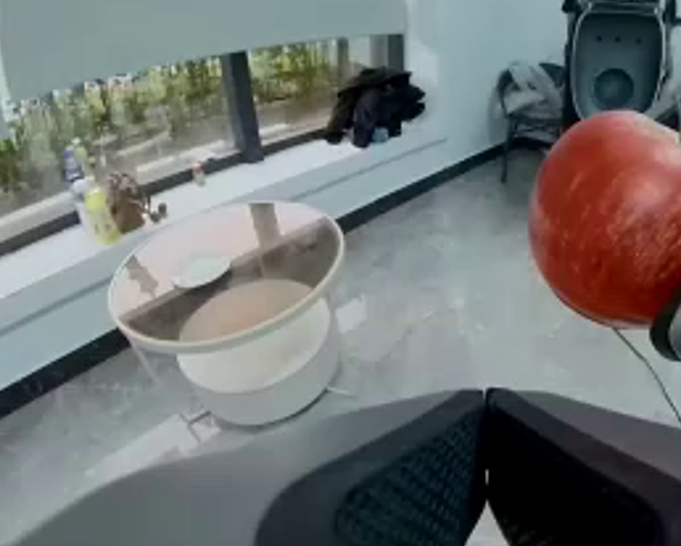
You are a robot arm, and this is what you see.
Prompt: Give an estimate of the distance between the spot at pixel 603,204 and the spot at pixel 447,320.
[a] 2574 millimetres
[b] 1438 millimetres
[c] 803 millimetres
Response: [b]

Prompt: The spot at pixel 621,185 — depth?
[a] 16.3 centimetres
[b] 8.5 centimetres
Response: [b]

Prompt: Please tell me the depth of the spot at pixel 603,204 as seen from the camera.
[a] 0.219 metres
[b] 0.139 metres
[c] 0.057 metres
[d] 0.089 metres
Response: [d]

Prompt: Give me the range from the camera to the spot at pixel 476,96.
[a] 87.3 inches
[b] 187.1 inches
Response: [a]

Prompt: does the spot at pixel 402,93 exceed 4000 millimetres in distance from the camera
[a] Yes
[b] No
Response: [b]

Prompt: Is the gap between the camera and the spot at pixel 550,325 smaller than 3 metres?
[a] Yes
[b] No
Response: [a]

